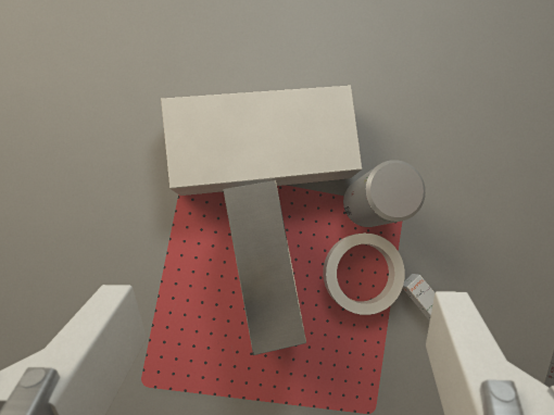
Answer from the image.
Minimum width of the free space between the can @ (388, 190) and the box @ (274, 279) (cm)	9
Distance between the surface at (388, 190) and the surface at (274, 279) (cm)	15
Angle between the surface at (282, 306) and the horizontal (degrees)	0
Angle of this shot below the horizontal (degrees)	84
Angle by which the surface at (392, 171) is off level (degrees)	0
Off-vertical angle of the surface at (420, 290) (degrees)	89
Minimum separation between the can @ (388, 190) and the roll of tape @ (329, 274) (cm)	1
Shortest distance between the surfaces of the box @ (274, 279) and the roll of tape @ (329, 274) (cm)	4
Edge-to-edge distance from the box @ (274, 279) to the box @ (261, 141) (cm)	1
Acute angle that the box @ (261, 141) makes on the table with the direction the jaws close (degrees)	8
